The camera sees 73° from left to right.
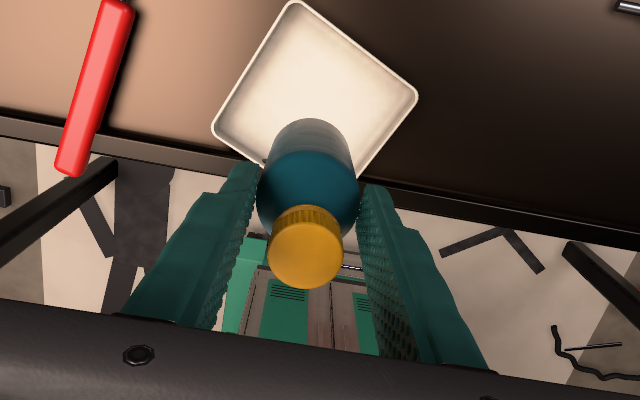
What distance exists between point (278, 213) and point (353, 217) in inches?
1.47

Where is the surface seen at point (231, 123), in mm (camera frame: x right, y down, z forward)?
(-90, -78, 442)

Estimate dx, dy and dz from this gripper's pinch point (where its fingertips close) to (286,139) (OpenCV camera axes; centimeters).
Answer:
(-1.2, -3.0, 2.0)

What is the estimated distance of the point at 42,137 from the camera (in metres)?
0.431

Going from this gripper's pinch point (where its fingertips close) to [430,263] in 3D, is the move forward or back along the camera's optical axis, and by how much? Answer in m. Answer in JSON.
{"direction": "back", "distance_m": 0.067}

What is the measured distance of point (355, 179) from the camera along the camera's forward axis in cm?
20.2

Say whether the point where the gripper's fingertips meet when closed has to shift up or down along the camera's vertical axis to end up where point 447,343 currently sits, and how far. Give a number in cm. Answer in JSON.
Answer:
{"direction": "down", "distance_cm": 3.6}

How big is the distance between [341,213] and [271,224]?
31mm

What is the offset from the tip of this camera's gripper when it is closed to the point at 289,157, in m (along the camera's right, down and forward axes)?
(-0.008, -0.017, -0.013)

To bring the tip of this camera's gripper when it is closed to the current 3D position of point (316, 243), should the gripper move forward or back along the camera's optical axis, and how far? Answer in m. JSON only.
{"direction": "back", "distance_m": 0.053}

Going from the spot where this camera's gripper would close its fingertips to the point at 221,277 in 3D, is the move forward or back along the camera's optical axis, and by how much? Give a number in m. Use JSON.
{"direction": "back", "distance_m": 0.080}

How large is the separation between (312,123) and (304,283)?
4.62 inches

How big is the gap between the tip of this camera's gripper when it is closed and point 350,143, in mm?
252

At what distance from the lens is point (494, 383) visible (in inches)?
3.08

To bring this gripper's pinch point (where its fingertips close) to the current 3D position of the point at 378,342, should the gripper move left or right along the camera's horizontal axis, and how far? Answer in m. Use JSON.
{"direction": "right", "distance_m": 0.024}

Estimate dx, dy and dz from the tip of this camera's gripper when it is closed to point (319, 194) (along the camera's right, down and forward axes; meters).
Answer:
(0.005, -0.001, -0.028)

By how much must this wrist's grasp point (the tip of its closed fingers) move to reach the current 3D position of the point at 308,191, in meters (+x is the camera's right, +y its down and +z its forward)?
(0.001, -0.002, -0.028)

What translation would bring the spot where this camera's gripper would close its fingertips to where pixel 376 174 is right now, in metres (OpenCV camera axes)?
(0.066, -0.026, 0.259)

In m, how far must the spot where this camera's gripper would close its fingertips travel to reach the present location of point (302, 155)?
0.023

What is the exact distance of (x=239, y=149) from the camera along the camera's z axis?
16.99 inches
